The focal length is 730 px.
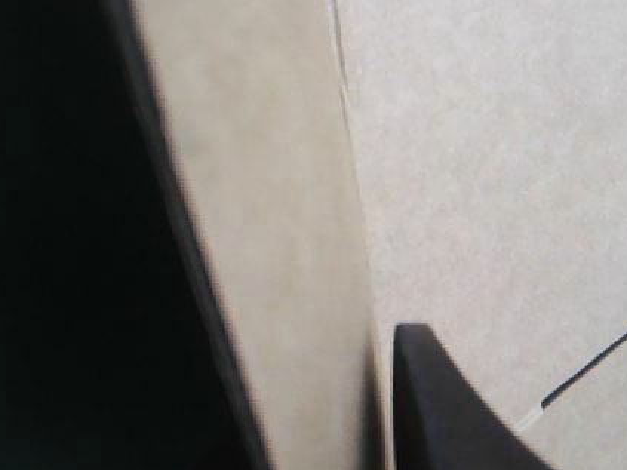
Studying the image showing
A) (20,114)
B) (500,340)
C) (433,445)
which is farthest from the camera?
(500,340)

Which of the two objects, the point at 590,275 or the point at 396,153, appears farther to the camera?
the point at 590,275

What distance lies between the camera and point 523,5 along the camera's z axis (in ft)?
0.57

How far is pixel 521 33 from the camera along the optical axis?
0.18 m

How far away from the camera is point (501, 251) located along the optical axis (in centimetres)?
19.7

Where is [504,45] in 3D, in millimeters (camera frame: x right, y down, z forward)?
(47, -46, 174)

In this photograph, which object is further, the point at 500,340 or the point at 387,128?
the point at 500,340

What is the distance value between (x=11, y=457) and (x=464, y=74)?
0.12m

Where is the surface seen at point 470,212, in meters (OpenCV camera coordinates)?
(0.040, -0.006, 0.184)

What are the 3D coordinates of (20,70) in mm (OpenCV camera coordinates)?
(-39, -22, 100)

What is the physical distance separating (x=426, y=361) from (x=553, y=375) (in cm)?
14.7

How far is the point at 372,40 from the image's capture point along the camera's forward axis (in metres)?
0.15

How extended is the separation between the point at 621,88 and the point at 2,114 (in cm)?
17.5

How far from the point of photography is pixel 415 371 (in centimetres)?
9.9

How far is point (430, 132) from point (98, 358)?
0.288 ft

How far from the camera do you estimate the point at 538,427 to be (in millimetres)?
236

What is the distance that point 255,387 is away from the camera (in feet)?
0.23

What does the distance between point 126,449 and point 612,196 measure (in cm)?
16.5

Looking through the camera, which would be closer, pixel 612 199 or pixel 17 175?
pixel 17 175

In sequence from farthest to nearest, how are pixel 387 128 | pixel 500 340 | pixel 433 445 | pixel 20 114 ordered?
1. pixel 500 340
2. pixel 387 128
3. pixel 20 114
4. pixel 433 445

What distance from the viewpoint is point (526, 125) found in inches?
7.41

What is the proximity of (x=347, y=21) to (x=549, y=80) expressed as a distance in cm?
7.2

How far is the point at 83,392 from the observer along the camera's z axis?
121mm
